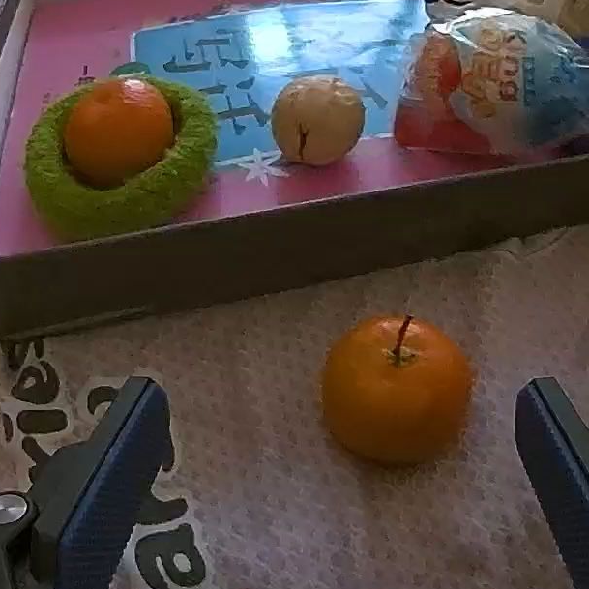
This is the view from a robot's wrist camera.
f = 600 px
If the orange seen at <117, 132> were dragged vertically to the bottom of the photo, would the bottom-right quarter contain it?

No.

Suppose a coordinate system puts the pale fruit seen at <316, 114> at a lower x than the orange seen at <117, 132>. Toward which image side, left or right, does x increase?

Left.

